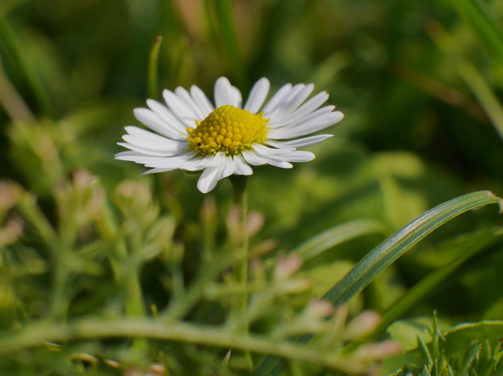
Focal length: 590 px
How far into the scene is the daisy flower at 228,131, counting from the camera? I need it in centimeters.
about 5.8 centimeters

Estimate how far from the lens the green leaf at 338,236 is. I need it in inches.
about 2.7 inches

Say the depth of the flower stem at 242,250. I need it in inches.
about 2.1 inches

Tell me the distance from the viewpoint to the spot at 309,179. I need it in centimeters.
about 8.3 centimeters

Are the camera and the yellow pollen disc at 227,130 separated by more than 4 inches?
no

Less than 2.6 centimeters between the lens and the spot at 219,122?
no

